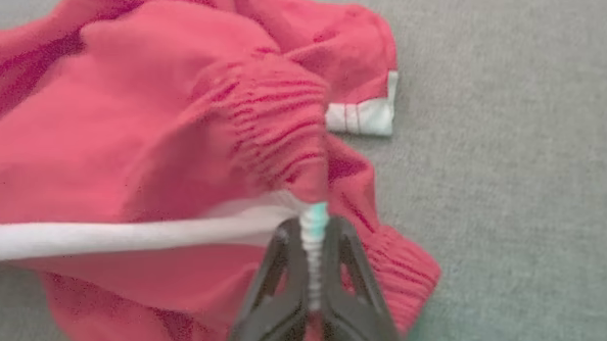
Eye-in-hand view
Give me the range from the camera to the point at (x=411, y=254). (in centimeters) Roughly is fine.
14 centimeters

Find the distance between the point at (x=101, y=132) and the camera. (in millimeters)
167 millimeters

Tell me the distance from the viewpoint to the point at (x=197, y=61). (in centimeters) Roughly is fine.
16 centimeters

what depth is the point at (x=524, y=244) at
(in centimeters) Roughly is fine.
16 centimeters

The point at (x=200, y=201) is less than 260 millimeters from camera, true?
Yes

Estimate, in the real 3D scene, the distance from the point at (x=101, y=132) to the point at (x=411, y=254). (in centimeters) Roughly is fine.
11 centimeters

